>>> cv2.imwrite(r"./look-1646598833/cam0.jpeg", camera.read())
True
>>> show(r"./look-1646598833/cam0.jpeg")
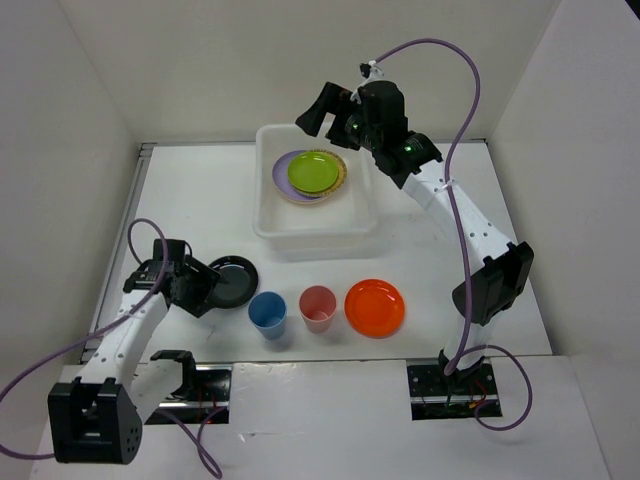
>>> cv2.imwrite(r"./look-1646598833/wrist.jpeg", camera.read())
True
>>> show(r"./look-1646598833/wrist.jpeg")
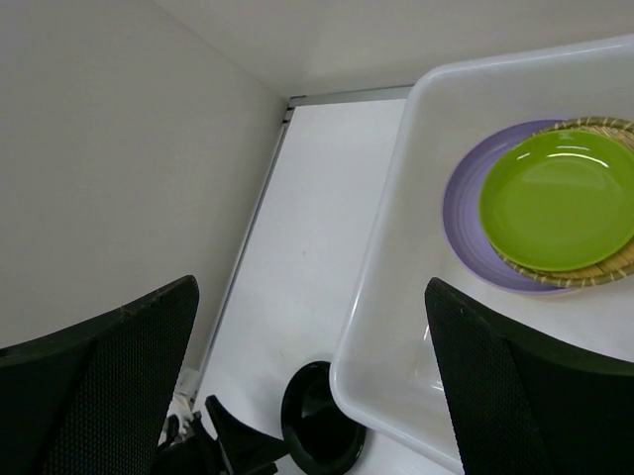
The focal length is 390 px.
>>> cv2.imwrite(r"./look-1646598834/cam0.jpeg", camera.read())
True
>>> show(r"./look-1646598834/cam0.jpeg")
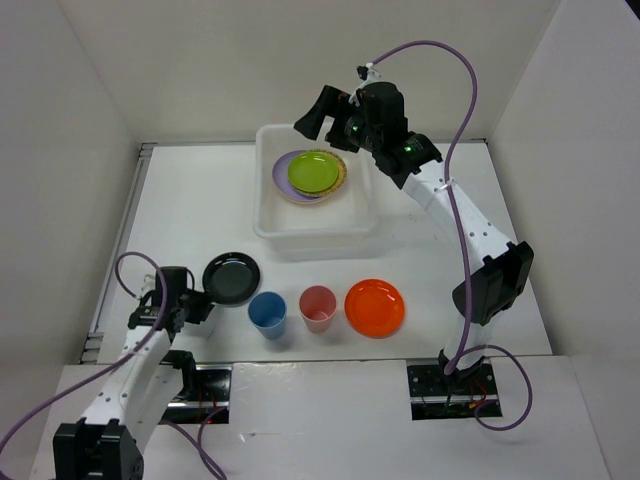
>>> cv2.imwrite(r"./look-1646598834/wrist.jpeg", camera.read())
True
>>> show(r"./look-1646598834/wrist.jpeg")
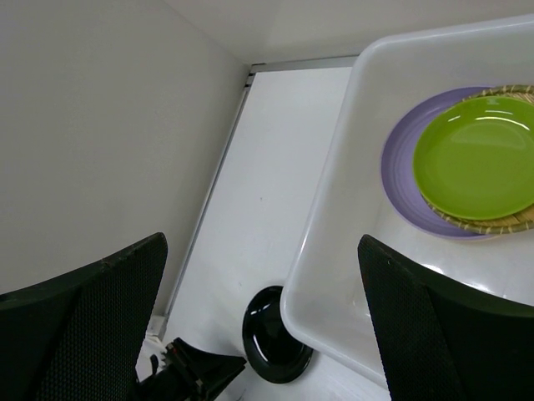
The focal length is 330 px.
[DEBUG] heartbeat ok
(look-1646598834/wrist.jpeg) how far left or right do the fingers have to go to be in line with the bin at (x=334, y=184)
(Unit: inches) right 3.2 inches
